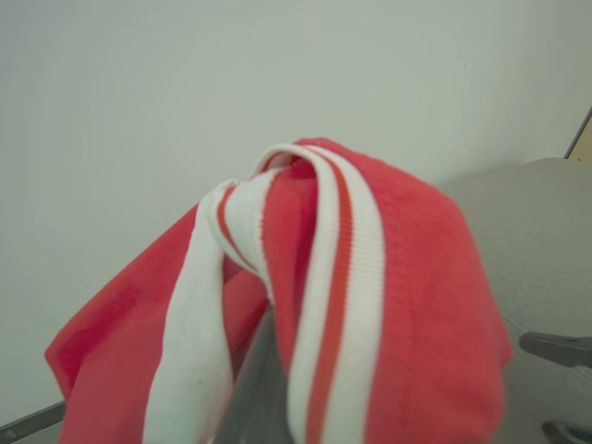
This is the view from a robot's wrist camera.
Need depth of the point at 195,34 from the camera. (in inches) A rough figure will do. Its depth is about 13 inches.
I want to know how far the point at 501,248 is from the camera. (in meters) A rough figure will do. The depth is 0.47 meters.
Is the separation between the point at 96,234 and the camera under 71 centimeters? yes
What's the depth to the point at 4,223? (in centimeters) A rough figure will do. About 34 centimeters.
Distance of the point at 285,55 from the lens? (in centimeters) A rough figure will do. 41 centimeters from the camera.
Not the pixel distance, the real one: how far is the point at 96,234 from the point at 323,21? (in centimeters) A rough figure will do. Just about 42 centimeters.
